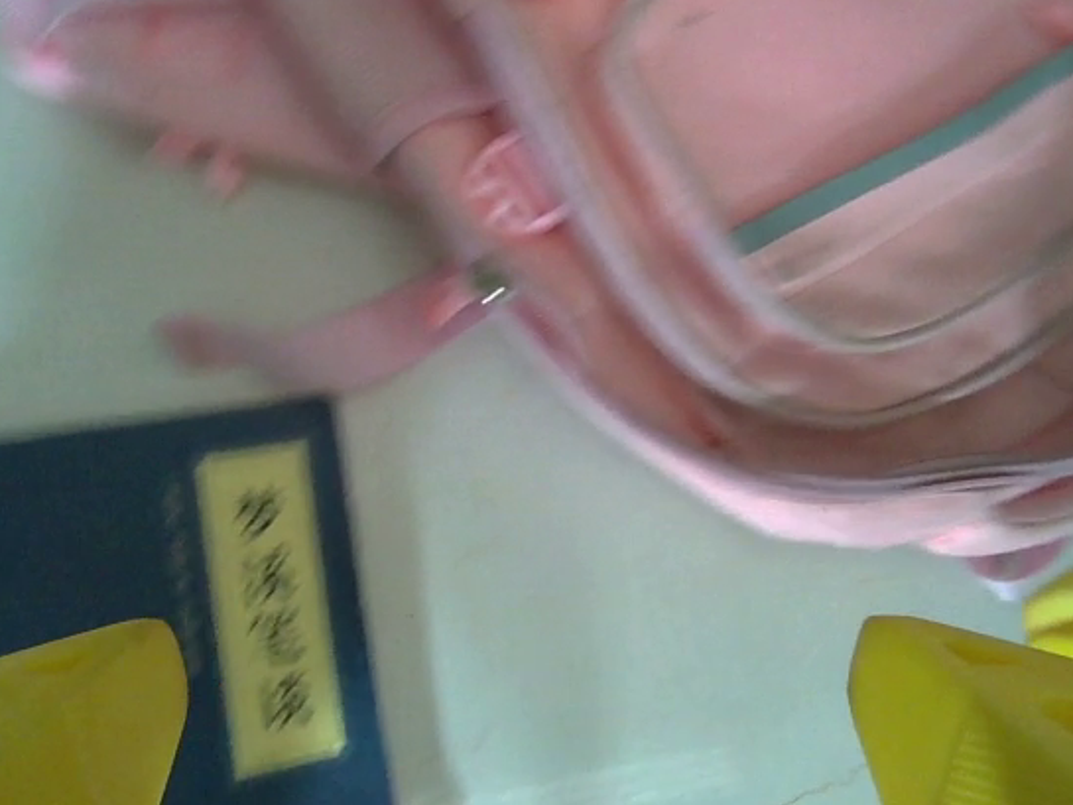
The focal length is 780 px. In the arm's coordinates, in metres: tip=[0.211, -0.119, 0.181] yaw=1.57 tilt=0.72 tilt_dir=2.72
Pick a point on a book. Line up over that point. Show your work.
Book: pixel (109, 609)
Spot straight below the gripper: (343, 581)
Offset right in the picture ≈ -0.066 m
Offset up in the picture ≈ -0.007 m
Picture right, in the arm's axes = (cos(yaw), sin(yaw)) = (cos(1.57), sin(1.57)) = (0.001, 1.000)
Picture up, in the arm's axes = (-sin(yaw), cos(yaw)) = (-1.000, 0.001)
Move = offset right · picture right + offset up · picture up = -0.066 · (0.001, 1.000) + (-0.007) · (-1.000, 0.001) = (0.007, -0.066) m
Target = tip + move = (0.211, -0.119) + (0.007, -0.066) = (0.218, -0.185) m
Distance to move = √(0.007² + (-0.066)²) = 0.066 m
Lined up already (within 0.02 m)? 0.066 ≥ 0.02, so no
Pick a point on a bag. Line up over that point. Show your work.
Bag: pixel (818, 197)
Spot straight below the gripper: (343, 581)
Offset right in the picture ≈ 0.135 m
Offset up in the picture ≈ 0.116 m
Picture right, in the arm's axes = (cos(yaw), sin(yaw)) = (cos(1.57), sin(1.57)) = (0.001, 1.000)
Picture up, in the arm's axes = (-sin(yaw), cos(yaw)) = (-1.000, 0.001)
Move = offset right · picture right + offset up · picture up = 0.135 · (0.001, 1.000) + 0.116 · (-1.000, 0.001) = (-0.116, 0.135) m
Target = tip + move = (0.211, -0.119) + (-0.116, 0.135) = (0.095, 0.016) m
Distance to move = √((-0.116)² + 0.135²) = 0.178 m
Lined up already (within 0.02 m)? 0.178 ≥ 0.02, so no
